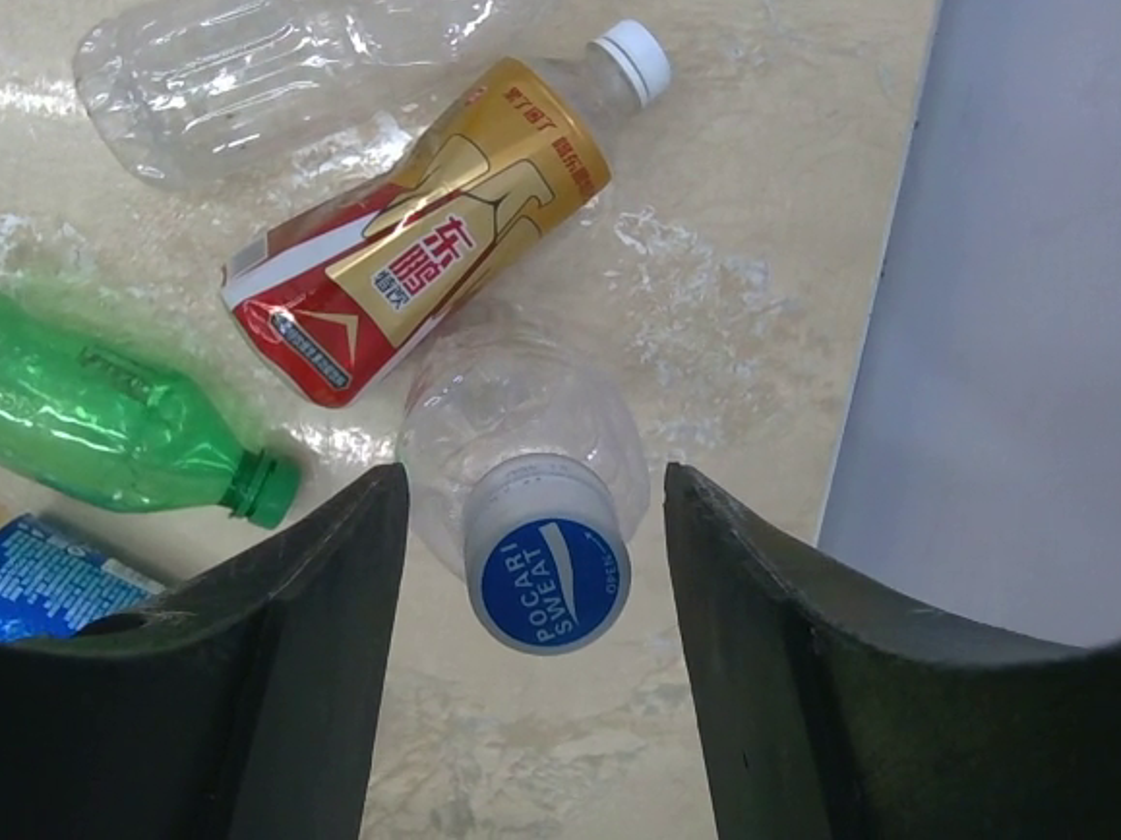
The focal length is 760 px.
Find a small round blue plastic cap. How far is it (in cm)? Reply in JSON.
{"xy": [548, 579], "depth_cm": 13.1}
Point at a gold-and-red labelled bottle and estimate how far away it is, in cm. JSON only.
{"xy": [421, 240], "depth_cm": 25.8}
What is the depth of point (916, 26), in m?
0.331
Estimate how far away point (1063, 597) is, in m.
0.256
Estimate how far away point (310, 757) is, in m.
0.087
